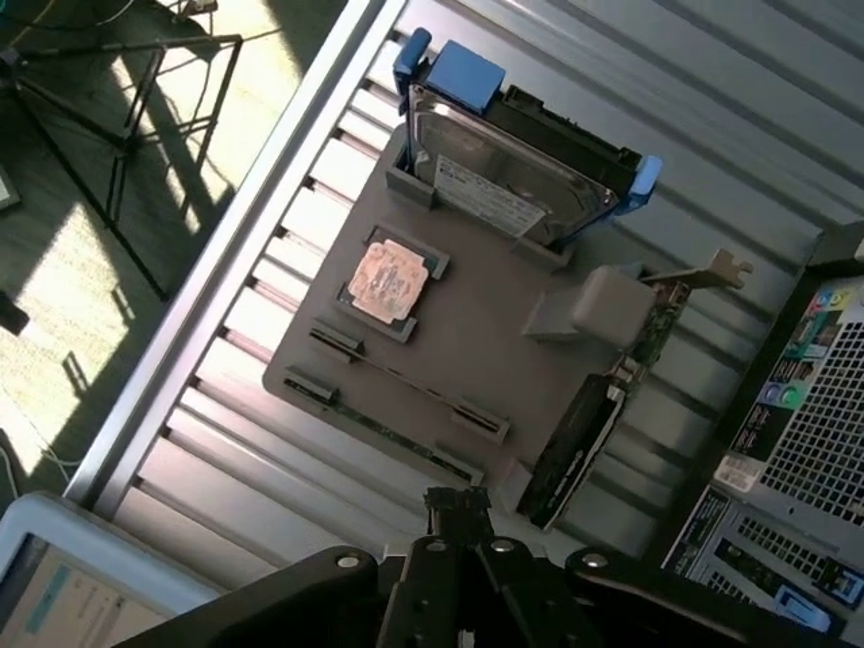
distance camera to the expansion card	11.6 inches
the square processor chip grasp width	1.8 inches
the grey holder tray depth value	14.3 inches
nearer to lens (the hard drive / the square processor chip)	The hard drive
